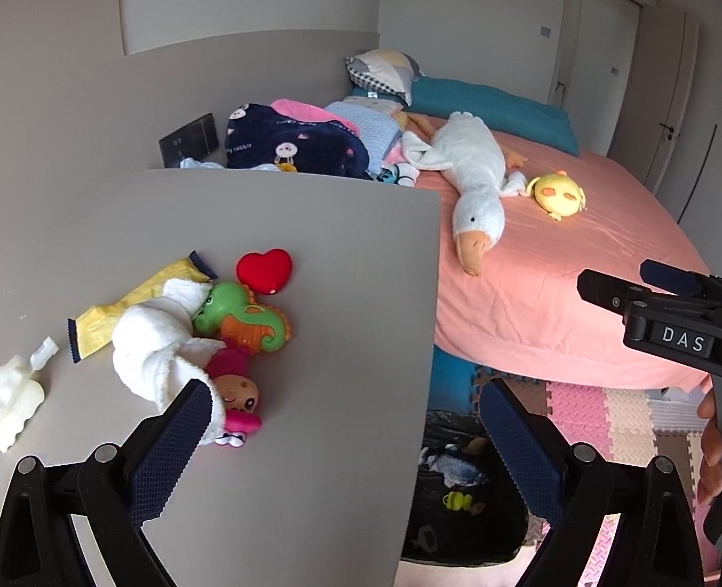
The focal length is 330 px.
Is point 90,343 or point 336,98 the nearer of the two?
point 90,343

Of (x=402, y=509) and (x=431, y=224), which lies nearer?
(x=402, y=509)

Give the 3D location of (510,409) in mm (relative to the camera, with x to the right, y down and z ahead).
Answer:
(44, 34, 85)

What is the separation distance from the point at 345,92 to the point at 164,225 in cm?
161.3

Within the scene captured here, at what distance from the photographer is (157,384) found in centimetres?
12.9

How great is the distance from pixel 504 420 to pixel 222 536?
0.525 ft

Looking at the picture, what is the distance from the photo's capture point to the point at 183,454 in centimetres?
7.9

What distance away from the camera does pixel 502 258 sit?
796 mm

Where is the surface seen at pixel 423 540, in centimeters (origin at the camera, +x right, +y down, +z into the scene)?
(16.4, 61.9, 64.8)

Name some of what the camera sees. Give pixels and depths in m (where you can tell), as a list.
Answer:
- desk (292,492): 0.159 m
- crumpled tissue (153,348)
- yellow wrapper (132,305)

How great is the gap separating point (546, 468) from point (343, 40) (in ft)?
6.00

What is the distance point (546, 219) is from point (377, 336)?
0.96 m

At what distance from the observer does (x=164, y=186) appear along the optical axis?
0.41m

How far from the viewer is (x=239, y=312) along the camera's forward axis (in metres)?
0.22

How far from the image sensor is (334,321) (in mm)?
250

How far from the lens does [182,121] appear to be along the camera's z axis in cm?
51.3

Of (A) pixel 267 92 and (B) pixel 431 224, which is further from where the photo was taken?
(A) pixel 267 92

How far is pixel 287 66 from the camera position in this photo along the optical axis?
34.00 inches
